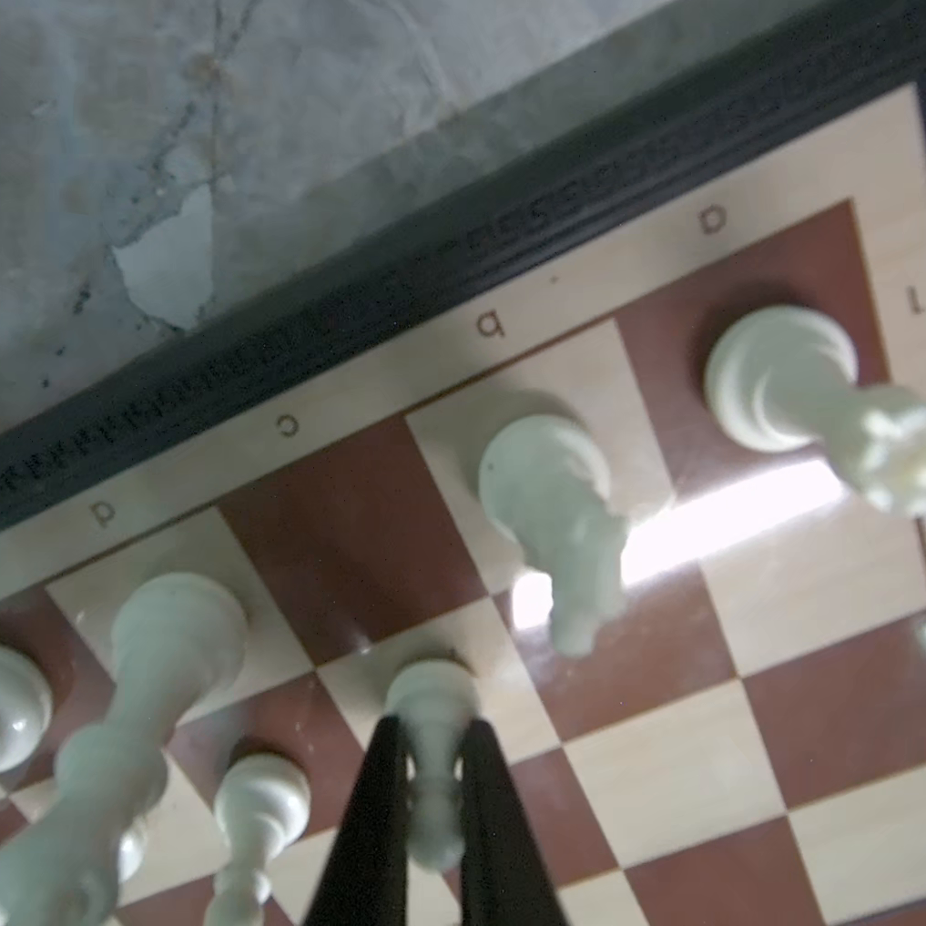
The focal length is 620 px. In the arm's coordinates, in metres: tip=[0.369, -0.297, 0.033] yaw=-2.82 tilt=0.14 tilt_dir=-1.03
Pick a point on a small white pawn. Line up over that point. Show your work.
Small white pawn: at (434, 700)
Spot straight below the gripper: (422, 708)
Error right in the image ≈ 0.002 m
Error up in the image ≈ 0.007 m
Image right, in the arm's axes = (cos(yaw), sin(yaw)) = (cos(-2.82), sin(-2.82)) = (-0.949, -0.316)
Image up, in the arm's axes = (-sin(yaw), cos(yaw)) = (0.316, -0.949)
Move = error right * image right + error up * image up = 0.002 * (-0.949, -0.316) + 0.007 * (0.316, -0.949) = (0.000, -0.007) m
Target = tip + move = (0.369, -0.297) + (0.000, -0.007) = (0.369, -0.304) m
Distance to move = sqrt(0.000^2 + (-0.007)^2) = 0.007 m
Lined up before moving (within 0.02 m)? 0.007 < 0.02, so yes
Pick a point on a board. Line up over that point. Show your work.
Board: at (811, 746)
Spot straight below the gripper: (422, 708)
Error right in the image ≈ 0.066 m
Error up in the image ≈ -0.007 m
Image right, in the arm's axes = (cos(yaw), sin(yaw)) = (cos(-2.82), sin(-2.82)) = (-0.949, -0.316)
Image up, in the arm's axes = (-sin(yaw), cos(yaw)) = (0.316, -0.949)
Move = error right * image right + error up * image up = 0.066 * (-0.949, -0.316) + (-0.007) * (0.316, -0.949) = (-0.065, -0.014) m
Target = tip + move = (0.369, -0.297) + (-0.065, -0.014) = (0.304, -0.311) m
Distance to move = sqrt((-0.065)^2 + (-0.014)^2) = 0.066 m
Lined up before moving (within 0.02 m)? 0.066 >= 0.02, so no
